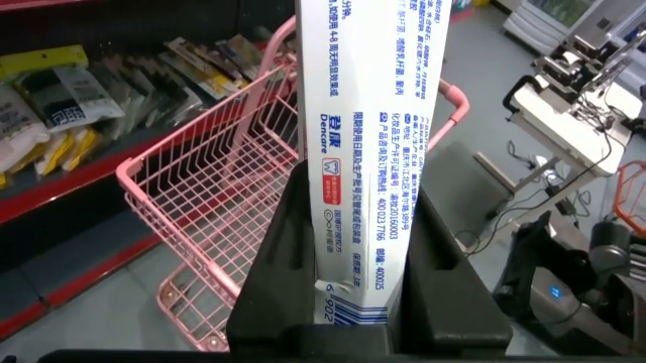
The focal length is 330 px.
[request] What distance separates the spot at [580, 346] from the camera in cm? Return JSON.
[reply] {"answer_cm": 137.2}
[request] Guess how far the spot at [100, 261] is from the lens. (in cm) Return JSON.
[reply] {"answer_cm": 103.7}
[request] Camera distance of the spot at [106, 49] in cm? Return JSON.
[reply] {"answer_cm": 91.1}
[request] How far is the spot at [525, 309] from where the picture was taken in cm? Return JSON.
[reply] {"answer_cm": 138.5}
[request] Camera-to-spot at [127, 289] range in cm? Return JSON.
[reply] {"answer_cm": 111.5}
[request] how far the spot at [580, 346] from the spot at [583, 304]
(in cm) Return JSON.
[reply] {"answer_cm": 17.1}
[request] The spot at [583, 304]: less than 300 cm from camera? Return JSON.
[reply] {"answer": true}
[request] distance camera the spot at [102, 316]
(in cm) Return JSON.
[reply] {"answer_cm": 105.8}
